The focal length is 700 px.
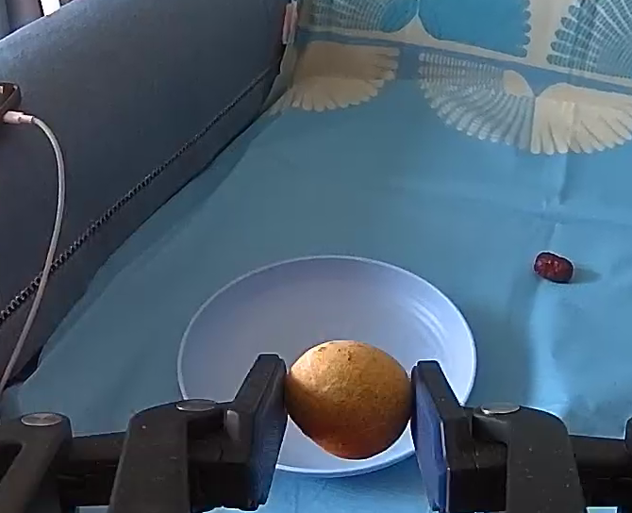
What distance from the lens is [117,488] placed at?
7.7cm

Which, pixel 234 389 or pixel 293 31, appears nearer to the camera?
pixel 234 389

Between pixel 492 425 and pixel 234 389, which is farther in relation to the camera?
pixel 234 389

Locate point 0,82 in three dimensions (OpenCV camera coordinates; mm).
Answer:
(-245, -130, 496)

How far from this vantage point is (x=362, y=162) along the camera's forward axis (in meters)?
0.681

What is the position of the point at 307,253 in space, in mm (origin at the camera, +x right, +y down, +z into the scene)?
(-7, -3, 576)

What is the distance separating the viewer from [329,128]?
734 millimetres

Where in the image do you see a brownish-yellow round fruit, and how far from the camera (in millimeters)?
(347, 397), 126 millimeters

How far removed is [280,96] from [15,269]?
429 mm

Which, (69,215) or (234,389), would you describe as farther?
(69,215)

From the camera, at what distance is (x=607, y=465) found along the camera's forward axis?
0.089 m

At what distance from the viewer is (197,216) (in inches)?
23.80

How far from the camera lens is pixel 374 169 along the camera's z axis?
0.672m

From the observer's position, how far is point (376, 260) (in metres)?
0.525

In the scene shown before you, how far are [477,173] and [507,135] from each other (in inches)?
3.06

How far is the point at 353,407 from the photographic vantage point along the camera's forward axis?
125mm

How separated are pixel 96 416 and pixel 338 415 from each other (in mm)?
359

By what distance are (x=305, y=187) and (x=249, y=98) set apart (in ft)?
0.561
